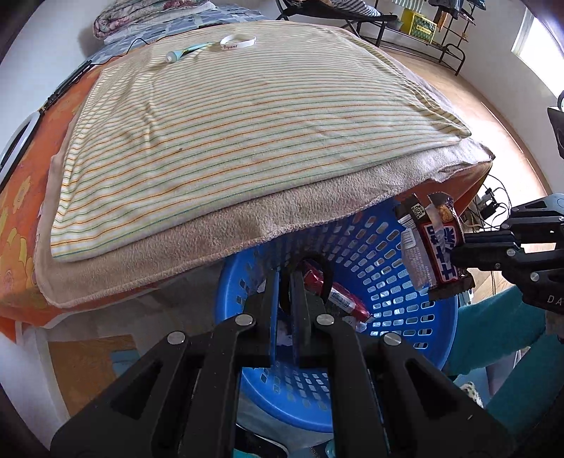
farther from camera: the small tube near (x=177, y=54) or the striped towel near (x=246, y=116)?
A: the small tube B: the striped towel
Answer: A
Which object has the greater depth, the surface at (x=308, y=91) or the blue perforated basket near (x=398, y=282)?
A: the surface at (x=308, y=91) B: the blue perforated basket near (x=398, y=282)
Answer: B
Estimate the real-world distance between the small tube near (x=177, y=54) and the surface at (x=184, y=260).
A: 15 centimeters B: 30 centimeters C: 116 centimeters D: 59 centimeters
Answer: B
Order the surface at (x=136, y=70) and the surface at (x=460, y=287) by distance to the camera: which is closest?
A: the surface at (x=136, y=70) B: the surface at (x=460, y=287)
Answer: B
